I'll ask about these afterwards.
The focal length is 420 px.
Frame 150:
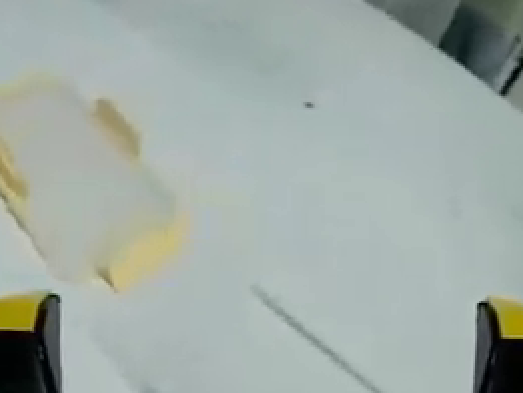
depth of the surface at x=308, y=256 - 0.324 m
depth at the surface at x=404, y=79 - 0.665 m
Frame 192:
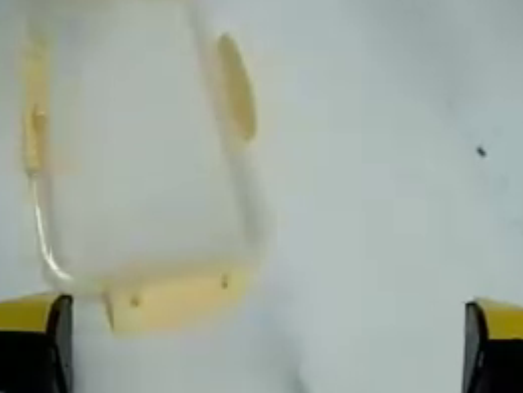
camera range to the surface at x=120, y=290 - 0.171 m
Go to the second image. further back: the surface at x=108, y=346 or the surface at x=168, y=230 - the surface at x=168, y=230
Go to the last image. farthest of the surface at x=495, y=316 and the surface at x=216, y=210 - the surface at x=216, y=210
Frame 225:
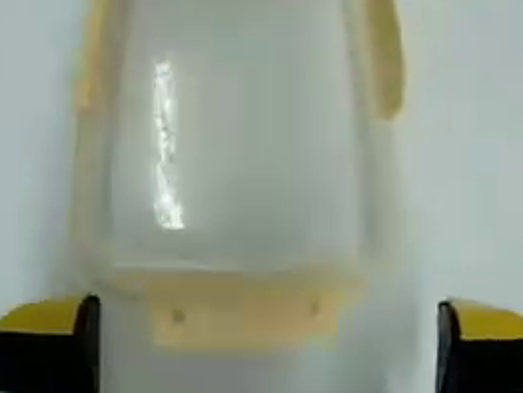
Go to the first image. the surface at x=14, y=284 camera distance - 0.218 m
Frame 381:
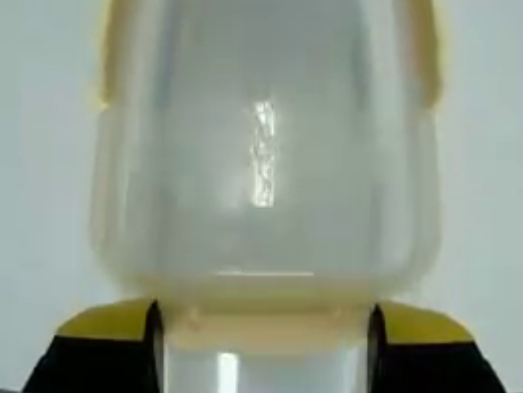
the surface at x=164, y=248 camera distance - 0.171 m
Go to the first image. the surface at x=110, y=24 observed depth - 0.445 m
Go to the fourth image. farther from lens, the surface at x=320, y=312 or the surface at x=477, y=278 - the surface at x=477, y=278
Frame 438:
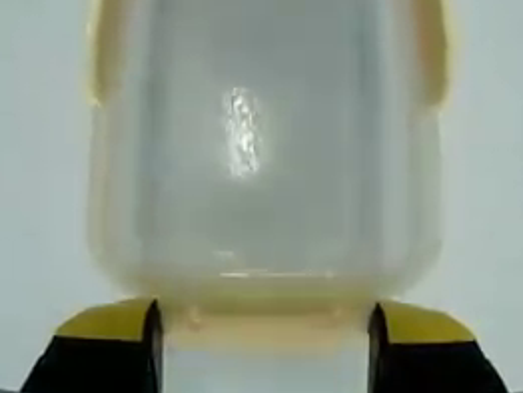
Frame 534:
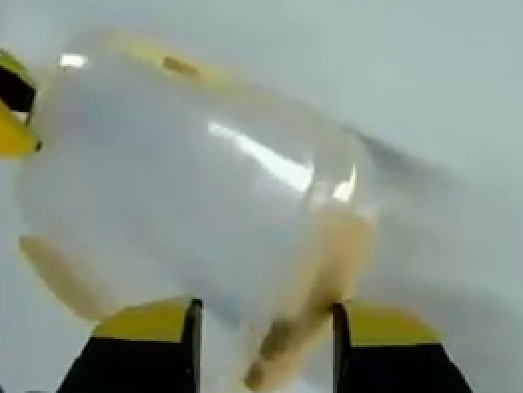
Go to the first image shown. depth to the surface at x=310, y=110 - 0.476 m
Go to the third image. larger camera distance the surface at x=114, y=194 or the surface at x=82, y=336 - the surface at x=114, y=194
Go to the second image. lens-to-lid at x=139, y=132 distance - 0.199 m
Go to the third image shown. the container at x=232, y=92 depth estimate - 0.146 m
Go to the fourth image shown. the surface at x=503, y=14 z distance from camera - 0.224 m
